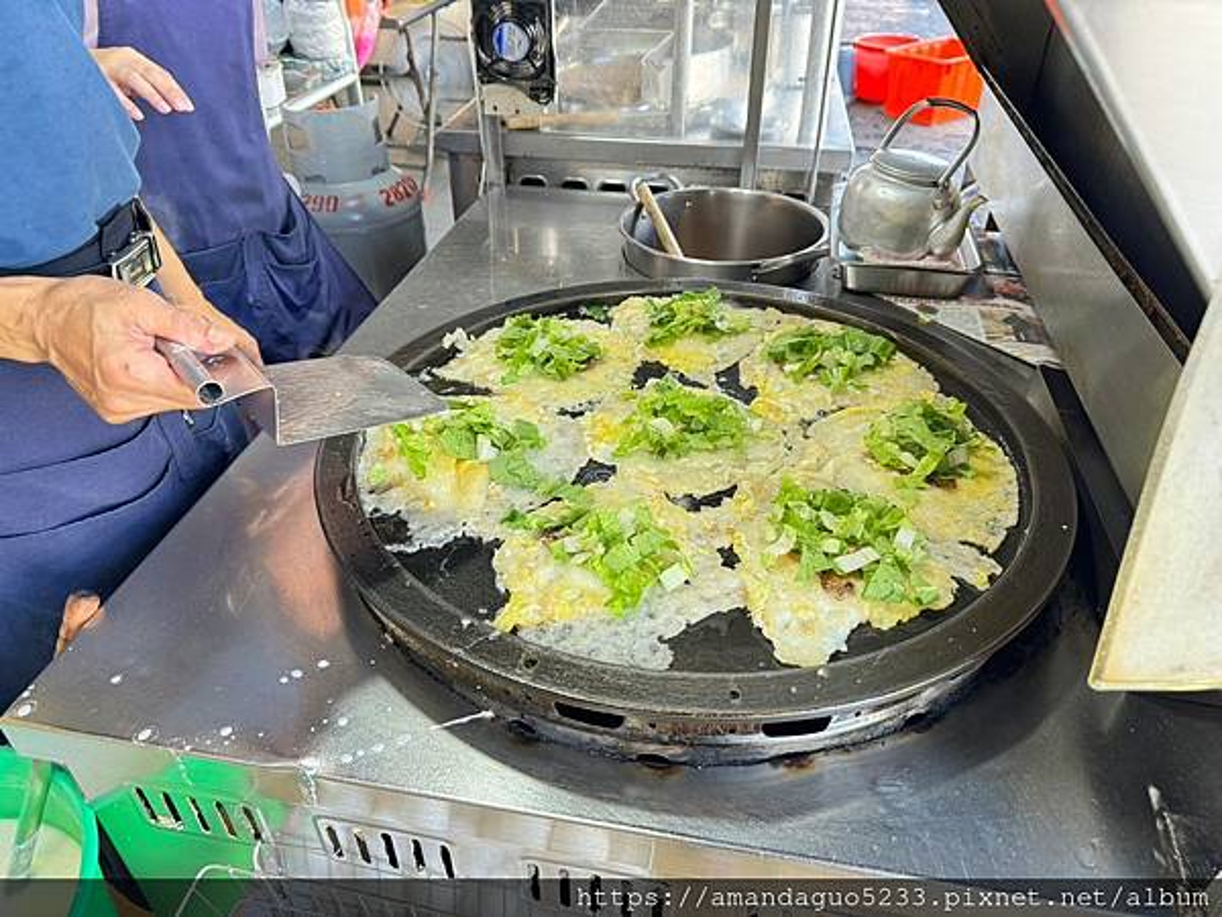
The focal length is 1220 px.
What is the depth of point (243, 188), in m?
1.767
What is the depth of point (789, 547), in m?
1.137
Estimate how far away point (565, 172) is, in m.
1.891
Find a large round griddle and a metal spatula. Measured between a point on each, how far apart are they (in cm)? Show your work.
Large round griddle: pixel (719, 646), depth ≈ 106.4 cm
Metal spatula: pixel (306, 392), depth ≈ 115.5 cm
Difference across the image ≈ 44.6 cm
Depth difference = 115.5 - 106.4 = 9.1 cm
Straight-line distance = √(difference across the image² + depth difference²) = √(44.6² + 9.1²) = 45.5 cm
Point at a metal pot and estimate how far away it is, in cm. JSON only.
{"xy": [728, 235], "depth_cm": 173.8}
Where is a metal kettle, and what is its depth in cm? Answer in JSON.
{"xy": [907, 196], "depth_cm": 153.7}
